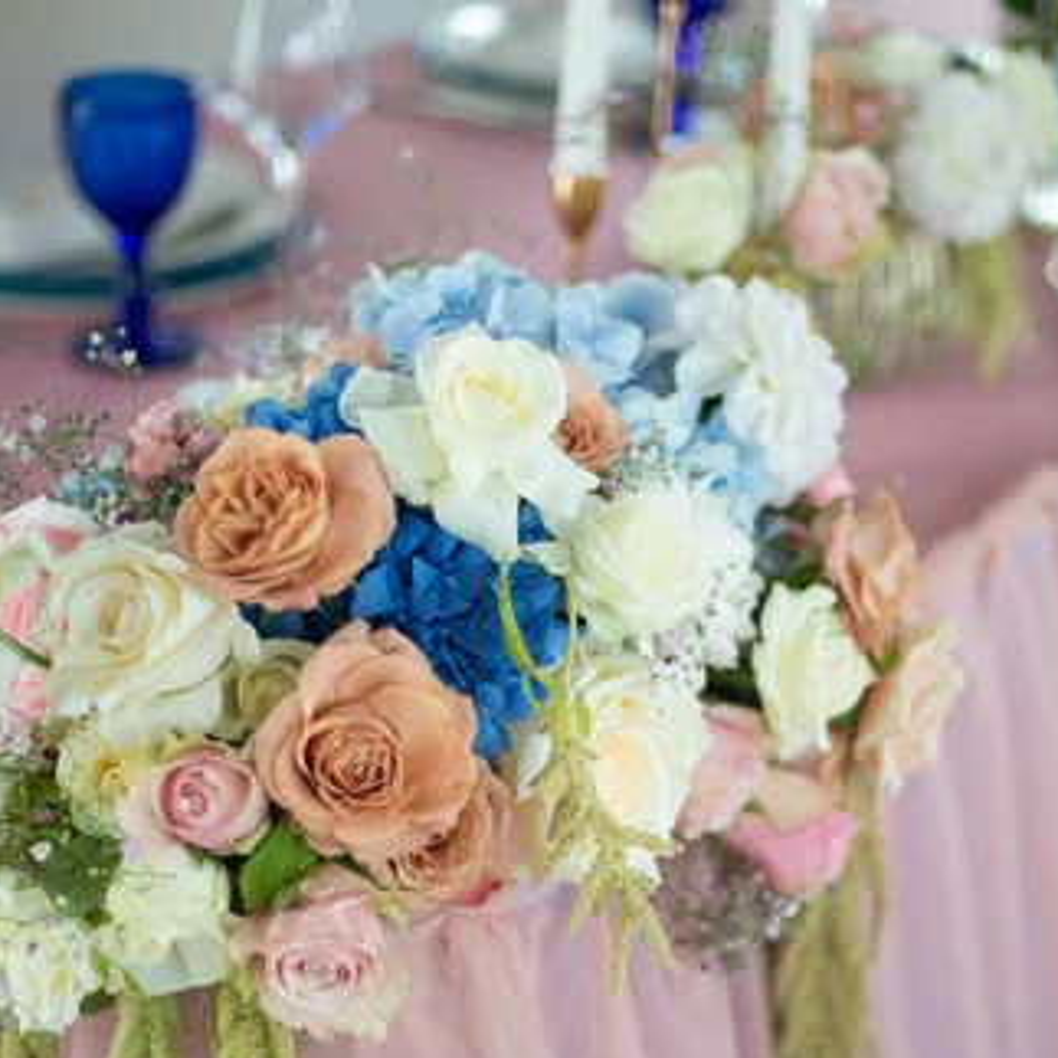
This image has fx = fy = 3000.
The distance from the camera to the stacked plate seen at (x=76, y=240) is 1.91 meters.
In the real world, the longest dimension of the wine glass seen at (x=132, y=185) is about 0.18 meters.
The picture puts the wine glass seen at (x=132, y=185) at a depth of 1.80 meters.
